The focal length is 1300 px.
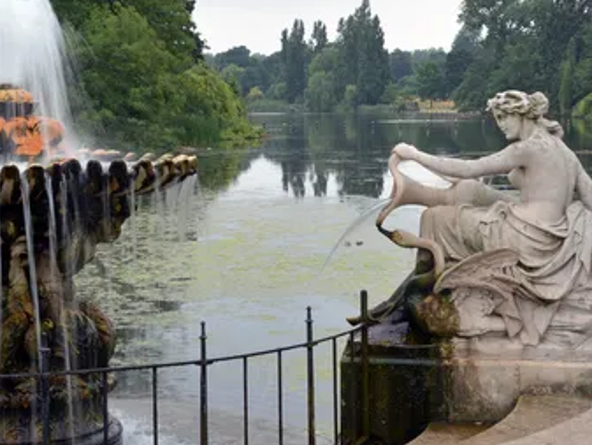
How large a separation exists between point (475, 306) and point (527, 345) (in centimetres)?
40

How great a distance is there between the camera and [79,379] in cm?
877

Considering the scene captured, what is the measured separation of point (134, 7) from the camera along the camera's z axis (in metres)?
45.2

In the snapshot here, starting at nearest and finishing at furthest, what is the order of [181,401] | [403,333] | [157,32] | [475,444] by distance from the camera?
[475,444] < [403,333] < [181,401] < [157,32]

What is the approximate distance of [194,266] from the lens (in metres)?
20.2

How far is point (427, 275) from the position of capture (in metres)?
8.12

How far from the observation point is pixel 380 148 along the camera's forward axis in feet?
205

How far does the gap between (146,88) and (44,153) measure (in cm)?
3225

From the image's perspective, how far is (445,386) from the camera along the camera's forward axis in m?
8.02

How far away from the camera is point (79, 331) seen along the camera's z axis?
8798 mm

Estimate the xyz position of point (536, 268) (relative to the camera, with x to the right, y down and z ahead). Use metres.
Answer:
(1.46, 0.28, 7.94)

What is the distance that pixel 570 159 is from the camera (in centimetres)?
797

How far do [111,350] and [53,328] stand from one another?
59 cm

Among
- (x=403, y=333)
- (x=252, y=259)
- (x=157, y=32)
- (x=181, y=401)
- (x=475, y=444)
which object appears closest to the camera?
(x=475, y=444)

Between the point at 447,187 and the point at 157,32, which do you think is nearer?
the point at 447,187

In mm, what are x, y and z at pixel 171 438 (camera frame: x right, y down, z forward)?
(-904, 1565, 9402)

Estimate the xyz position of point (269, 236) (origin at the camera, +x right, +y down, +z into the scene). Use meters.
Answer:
(-0.50, 0.26, 24.36)

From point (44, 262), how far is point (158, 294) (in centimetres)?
893

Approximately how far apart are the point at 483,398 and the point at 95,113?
32760mm

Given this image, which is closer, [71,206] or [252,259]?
[71,206]

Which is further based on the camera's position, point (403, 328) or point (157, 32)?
point (157, 32)

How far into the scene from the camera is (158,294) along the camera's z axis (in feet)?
57.6

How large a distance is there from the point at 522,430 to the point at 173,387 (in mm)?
5277
